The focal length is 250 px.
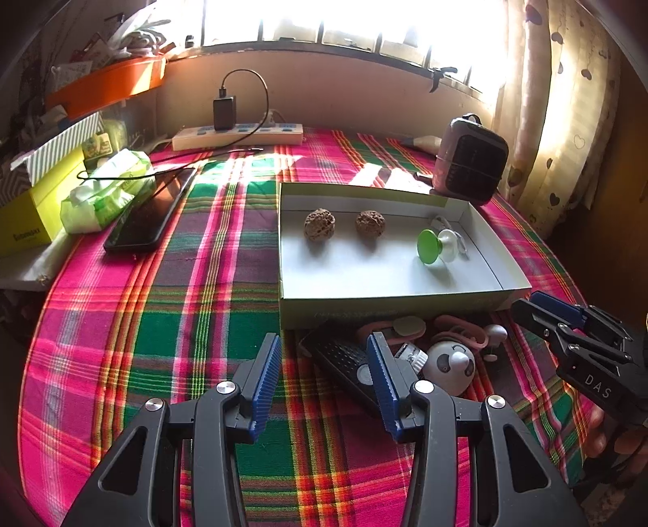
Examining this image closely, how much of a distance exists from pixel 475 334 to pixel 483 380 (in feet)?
0.132

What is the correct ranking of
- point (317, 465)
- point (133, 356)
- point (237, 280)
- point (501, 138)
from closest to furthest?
point (317, 465)
point (133, 356)
point (237, 280)
point (501, 138)

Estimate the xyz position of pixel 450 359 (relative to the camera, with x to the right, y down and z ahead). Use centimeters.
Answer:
(8.5, 5.6, 14.5)

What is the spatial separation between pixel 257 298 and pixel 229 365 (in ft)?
0.185

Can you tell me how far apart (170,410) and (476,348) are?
0.634ft

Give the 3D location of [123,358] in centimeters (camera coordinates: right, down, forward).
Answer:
(-14.6, 6.0, 13.1)

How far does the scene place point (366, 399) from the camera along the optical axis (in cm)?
12.4

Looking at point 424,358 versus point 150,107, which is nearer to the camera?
point 424,358

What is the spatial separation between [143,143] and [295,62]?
38.8 cm

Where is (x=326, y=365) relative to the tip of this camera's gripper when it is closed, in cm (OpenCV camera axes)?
(0.2, 1.6, 0.5)

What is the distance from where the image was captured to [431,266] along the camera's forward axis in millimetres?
234

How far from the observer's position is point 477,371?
0.162 m

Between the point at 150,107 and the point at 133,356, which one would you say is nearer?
the point at 133,356

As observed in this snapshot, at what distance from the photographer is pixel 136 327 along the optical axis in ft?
0.491

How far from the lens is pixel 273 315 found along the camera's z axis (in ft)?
0.581

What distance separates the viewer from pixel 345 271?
8.38 inches

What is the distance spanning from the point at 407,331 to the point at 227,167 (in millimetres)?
328

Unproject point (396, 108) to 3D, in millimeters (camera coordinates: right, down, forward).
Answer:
(184, -423, 511)

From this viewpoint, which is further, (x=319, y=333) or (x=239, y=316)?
(x=239, y=316)

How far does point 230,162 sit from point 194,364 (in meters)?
0.309

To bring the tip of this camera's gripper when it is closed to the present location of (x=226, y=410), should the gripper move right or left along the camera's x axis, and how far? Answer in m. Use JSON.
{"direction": "left", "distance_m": 0.032}

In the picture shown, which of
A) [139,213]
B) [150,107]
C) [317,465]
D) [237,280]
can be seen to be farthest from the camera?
[150,107]

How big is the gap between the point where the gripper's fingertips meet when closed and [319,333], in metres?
0.017

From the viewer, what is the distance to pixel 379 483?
4.17 inches

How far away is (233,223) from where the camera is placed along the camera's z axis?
0.792ft

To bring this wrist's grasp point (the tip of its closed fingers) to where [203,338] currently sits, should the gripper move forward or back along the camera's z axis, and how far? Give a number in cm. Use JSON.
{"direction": "forward", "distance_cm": 2.6}

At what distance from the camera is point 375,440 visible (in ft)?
0.412
